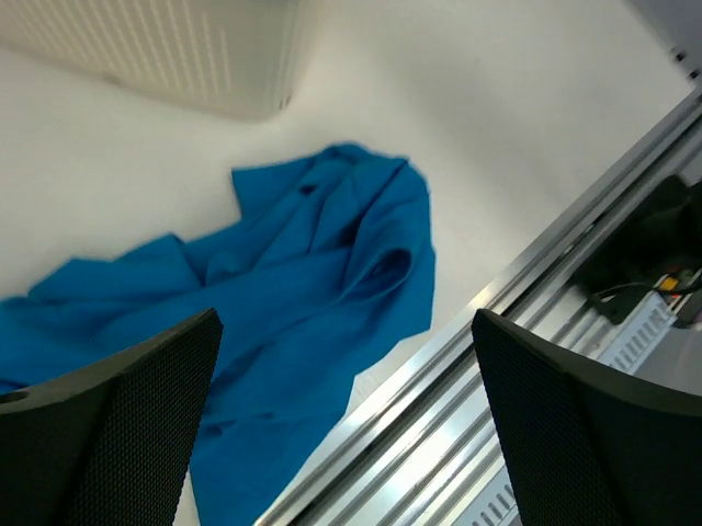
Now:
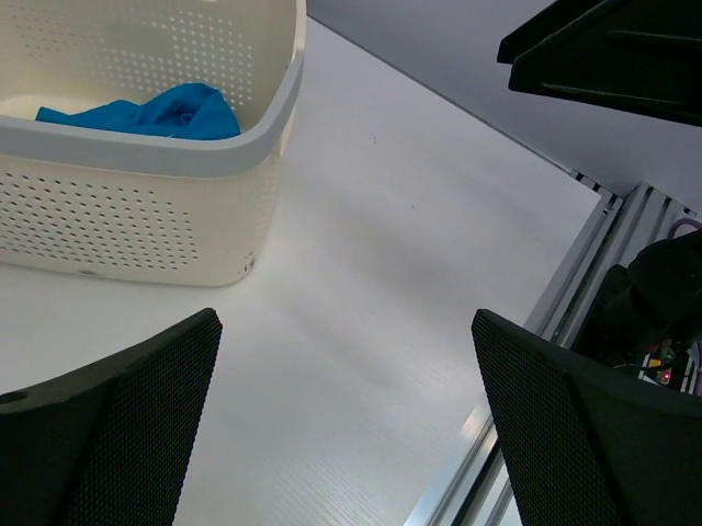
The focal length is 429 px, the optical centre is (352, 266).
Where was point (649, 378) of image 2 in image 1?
[659, 297]
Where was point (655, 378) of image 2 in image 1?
[665, 298]
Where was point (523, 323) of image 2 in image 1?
[554, 218]
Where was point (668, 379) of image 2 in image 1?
[674, 299]
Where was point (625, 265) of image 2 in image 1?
[687, 180]
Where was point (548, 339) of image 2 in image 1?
[574, 238]
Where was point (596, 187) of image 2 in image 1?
[694, 74]
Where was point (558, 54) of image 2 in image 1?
moved
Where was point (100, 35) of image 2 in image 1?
out of view
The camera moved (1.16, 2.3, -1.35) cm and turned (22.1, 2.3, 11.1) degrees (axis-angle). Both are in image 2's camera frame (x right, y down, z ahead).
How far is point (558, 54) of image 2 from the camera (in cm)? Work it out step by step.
Same point in image 1: it moved, so can't triangulate
Depth by eye ~ 16.6 cm
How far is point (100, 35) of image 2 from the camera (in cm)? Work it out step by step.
Same point in image 1: out of view, so can't triangulate
Depth by eye ~ 46.2 cm
